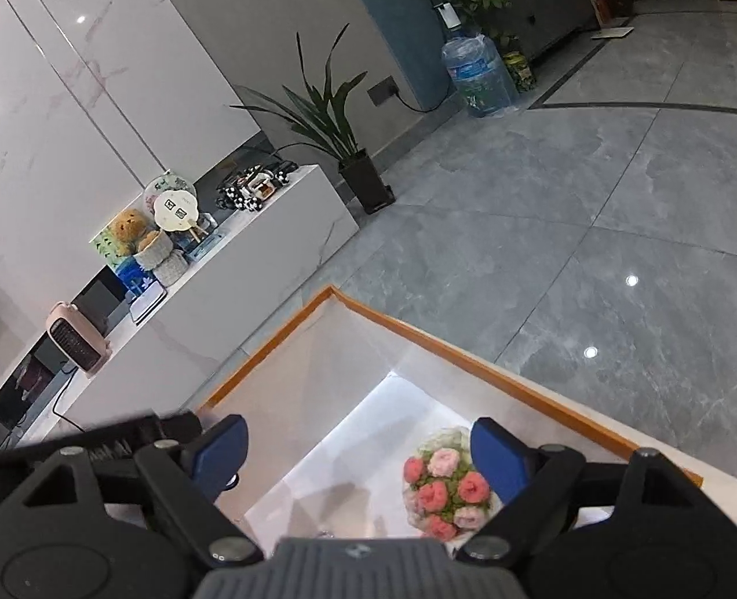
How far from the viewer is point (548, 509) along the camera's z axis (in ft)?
0.22

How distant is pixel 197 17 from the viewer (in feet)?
4.31

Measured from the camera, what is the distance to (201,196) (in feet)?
4.99

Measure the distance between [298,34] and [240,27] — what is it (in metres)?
0.26

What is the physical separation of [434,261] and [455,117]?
119.3 cm

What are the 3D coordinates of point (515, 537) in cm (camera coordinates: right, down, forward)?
(2.4, 3.8, 5.9)

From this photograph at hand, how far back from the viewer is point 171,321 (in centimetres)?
128.2

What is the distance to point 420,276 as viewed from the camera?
1.21m

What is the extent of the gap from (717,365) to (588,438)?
2.184 ft

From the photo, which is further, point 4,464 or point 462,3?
point 462,3

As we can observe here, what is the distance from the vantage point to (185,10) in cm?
127.9

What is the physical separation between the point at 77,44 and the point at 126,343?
108.4 centimetres

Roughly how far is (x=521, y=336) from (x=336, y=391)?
2.006 feet

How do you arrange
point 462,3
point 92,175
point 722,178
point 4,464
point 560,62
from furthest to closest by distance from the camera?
point 560,62 > point 462,3 > point 92,175 > point 722,178 > point 4,464

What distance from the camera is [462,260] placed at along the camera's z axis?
117.6 centimetres

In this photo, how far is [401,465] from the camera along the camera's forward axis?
12.74 inches

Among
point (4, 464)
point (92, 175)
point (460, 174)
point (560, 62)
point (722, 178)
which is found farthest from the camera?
point (560, 62)

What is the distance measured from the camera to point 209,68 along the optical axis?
1391mm

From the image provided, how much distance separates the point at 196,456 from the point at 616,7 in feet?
12.31

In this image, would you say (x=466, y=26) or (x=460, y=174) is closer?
(x=460, y=174)

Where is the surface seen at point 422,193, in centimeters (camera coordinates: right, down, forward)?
(20.2, -40.2, 160.5)

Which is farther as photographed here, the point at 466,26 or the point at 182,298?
the point at 466,26

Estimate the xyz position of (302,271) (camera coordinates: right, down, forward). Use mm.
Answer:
(-233, -97, 1519)
